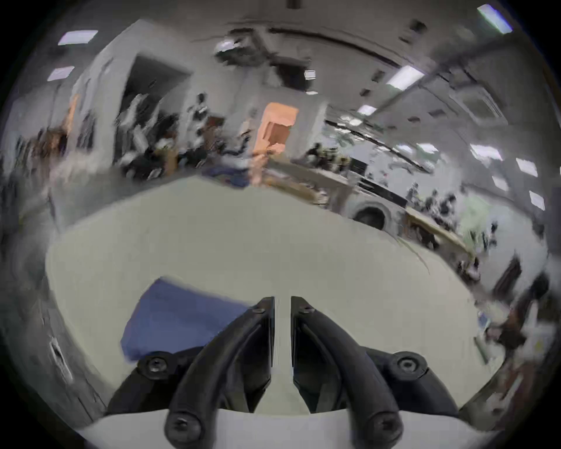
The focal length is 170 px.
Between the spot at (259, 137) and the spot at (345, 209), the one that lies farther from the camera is the spot at (259, 137).
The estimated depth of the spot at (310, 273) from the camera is 0.4 m.
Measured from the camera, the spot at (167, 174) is 2.3 m away.
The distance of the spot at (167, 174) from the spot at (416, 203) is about 7.9 m.
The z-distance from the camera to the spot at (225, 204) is 0.7 m.
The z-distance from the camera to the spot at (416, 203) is 5.2 m.
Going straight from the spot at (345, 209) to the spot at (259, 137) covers 5.7 m.
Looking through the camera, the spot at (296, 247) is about 0.5 m away.
